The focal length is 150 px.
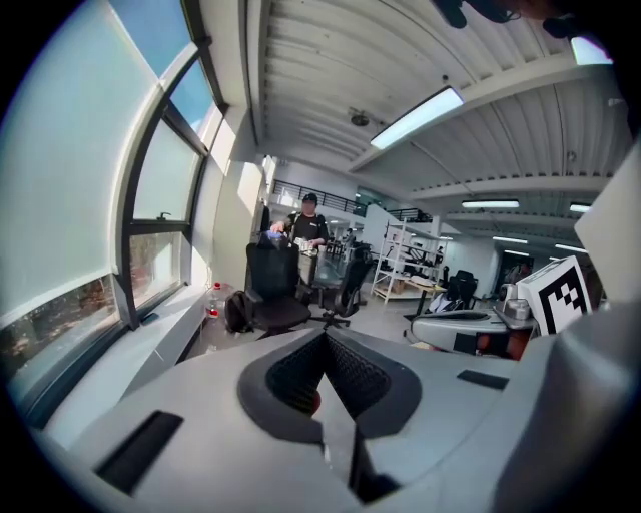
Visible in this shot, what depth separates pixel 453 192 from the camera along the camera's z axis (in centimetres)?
239.5

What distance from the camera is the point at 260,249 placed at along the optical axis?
1445 mm

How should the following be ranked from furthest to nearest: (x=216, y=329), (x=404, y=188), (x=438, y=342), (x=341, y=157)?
(x=404, y=188), (x=341, y=157), (x=216, y=329), (x=438, y=342)

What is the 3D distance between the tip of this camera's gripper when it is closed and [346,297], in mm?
1582

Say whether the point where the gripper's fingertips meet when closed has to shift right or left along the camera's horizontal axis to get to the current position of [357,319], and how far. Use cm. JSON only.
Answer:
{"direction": "right", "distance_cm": 55.5}

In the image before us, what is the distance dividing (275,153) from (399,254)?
11.041ft

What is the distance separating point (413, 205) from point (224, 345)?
4.670 metres

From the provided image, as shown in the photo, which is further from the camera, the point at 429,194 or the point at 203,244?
the point at 429,194

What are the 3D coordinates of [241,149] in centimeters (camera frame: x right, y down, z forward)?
(-104.6, -139.3, 162.0)

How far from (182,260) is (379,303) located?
3461mm

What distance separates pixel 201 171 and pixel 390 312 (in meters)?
3.630

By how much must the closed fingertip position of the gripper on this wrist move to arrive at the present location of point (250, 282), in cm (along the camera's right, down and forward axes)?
(-70.4, 20.2, 129.4)

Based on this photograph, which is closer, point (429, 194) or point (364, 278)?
point (364, 278)

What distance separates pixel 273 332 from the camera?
1.411 metres

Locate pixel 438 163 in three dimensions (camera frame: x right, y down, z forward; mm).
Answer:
(1966, -1563, 1970)

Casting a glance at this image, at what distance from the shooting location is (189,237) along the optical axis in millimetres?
1327

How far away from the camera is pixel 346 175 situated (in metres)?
2.940

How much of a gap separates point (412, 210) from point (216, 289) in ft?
17.628

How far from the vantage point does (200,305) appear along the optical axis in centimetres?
126.0

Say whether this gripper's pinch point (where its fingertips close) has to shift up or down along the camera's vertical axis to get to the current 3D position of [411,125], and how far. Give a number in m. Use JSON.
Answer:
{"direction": "up", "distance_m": 1.351}

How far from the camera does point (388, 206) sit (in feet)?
15.420

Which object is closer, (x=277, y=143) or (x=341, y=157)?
(x=277, y=143)

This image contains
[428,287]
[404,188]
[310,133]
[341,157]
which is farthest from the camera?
[404,188]

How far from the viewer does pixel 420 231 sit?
322.8 centimetres

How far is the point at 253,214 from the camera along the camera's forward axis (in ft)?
4.973

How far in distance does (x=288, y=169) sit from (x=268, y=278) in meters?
4.228

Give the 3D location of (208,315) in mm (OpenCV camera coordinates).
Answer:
(-1197, 627, 1337)
